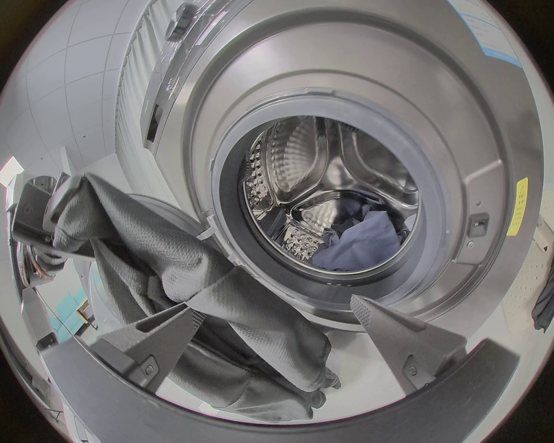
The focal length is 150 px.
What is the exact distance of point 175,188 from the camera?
29.4 centimetres

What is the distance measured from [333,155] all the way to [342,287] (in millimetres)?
313

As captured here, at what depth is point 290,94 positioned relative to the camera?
3.88 inches

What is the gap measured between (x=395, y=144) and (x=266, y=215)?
0.45 meters

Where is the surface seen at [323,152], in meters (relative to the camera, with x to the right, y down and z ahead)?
(0.123, -0.180, 0.364)

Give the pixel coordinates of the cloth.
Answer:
(172,259)

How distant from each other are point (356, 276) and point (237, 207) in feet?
0.88

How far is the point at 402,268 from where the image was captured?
0.17 metres

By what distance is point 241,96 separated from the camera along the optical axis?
124mm

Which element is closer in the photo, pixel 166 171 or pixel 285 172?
pixel 166 171

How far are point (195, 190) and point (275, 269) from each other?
0.755ft

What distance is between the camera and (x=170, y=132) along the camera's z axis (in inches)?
7.57

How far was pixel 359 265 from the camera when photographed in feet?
0.99

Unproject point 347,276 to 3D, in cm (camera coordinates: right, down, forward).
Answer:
(14.2, 11.1, 27.5)

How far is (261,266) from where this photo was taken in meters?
0.30

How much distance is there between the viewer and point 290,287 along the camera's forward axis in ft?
0.94

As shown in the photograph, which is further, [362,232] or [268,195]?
[268,195]

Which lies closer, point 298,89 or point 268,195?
point 298,89
